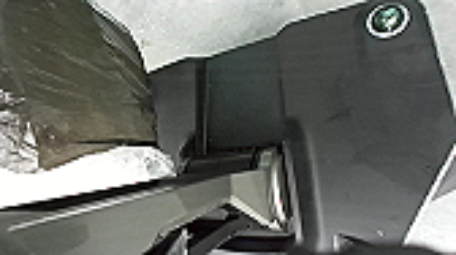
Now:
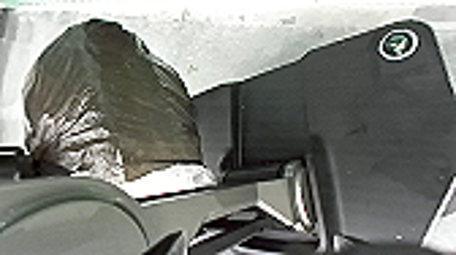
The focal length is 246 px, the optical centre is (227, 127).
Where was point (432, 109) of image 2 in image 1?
[421, 93]
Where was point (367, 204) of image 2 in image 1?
[347, 198]
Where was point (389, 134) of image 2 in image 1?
[374, 120]
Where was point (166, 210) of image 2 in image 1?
[86, 221]
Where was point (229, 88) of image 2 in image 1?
[193, 63]
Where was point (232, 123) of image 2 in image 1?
[196, 104]
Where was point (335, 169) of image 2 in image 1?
[313, 158]
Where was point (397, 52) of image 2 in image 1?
[387, 29]
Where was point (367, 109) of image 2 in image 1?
[351, 92]
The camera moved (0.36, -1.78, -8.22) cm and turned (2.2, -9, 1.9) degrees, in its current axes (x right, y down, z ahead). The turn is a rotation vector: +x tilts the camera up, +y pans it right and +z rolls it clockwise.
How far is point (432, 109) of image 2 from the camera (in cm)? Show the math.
Same point in image 1: (421, 93)
Lens distortion: small
Corrected for the turn = (421, 93) rotated by (-2.2, 9, -1.9) degrees = (490, 90)
Parallax in x = 490 − 432 = 58 px
Pixels from centre = 490 − 227 = 263 px
Depth = (focal length × move right − pixels from centre × move ahead) ÷ parallax = (246 × 0.36 − 263 × (-8.22)) ÷ 58 = (88.56 − (-2161.86)) ÷ 58 = 2250.42 ÷ 58 = 38.8 cm
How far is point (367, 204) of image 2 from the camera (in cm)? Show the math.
Same point in image 1: (347, 198)
Lens distortion: small
Corrected for the turn = (347, 198) rotated by (-2.2, 9, -1.9) degrees = (404, 211)
Parallax in x = 404 − 367 = 37 px
Pixels from centre = 404 − 227 = 177 px
Depth = (focal length × move right − pixels from centre × move ahead) ÷ parallax = (246 × 0.36 − 177 × (-8.22)) ÷ 37 = (88.56 − (-1454.94)) ÷ 37 = 1543.5 ÷ 37 = 41.7 cm
